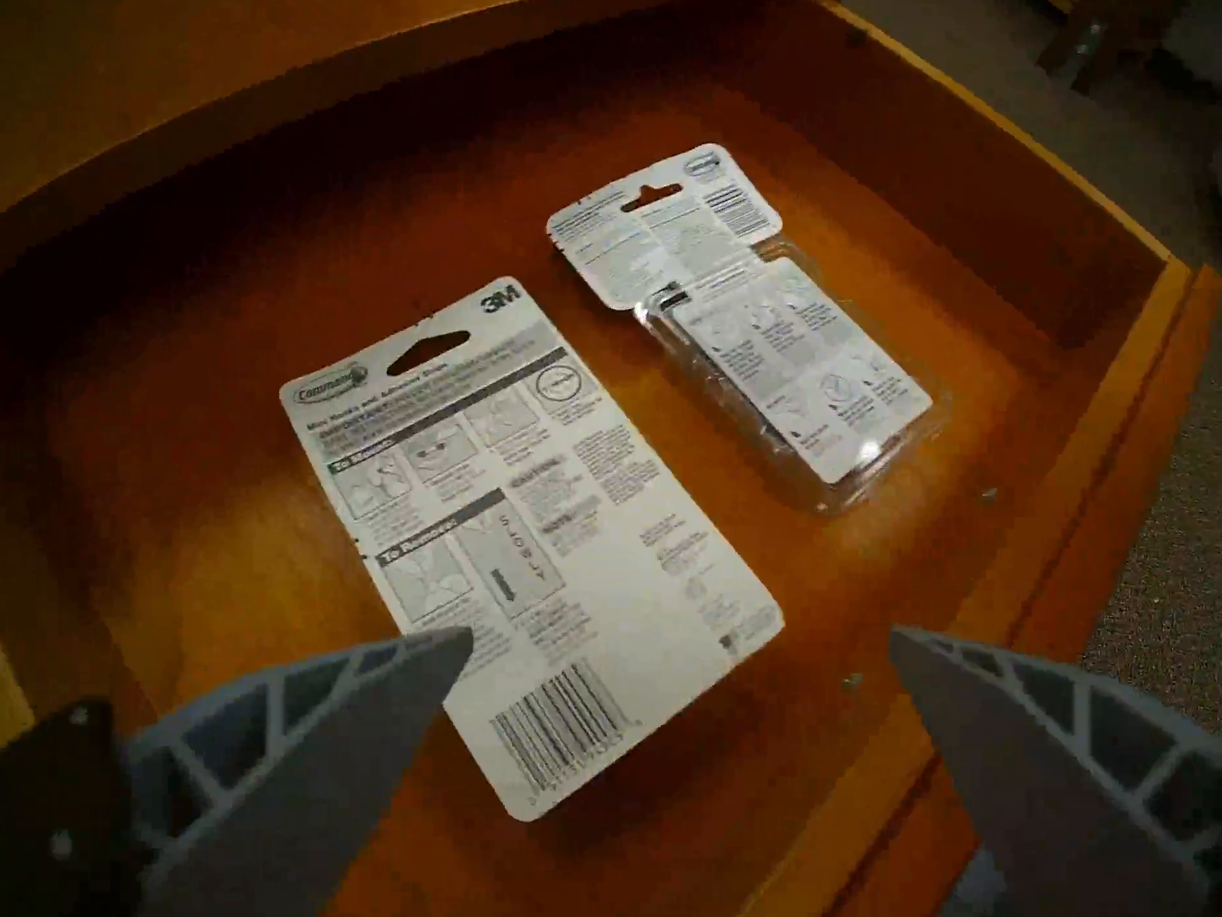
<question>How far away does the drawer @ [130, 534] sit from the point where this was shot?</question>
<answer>19 centimeters</answer>
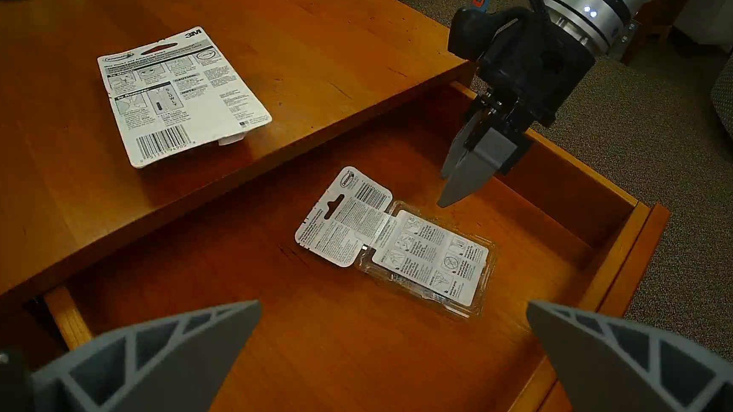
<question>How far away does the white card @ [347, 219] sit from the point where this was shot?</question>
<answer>38 centimeters</answer>
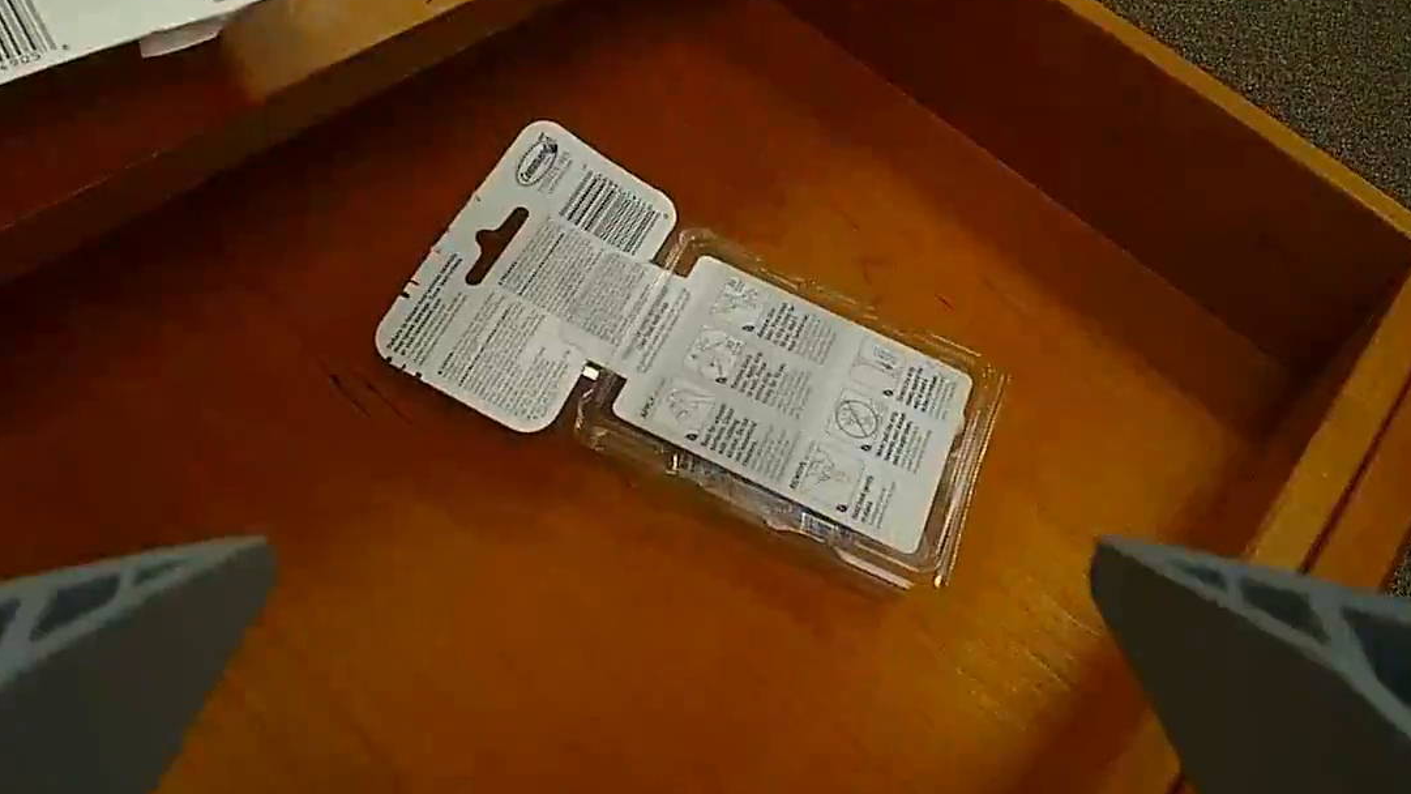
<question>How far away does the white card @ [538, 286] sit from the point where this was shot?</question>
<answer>38 centimeters</answer>
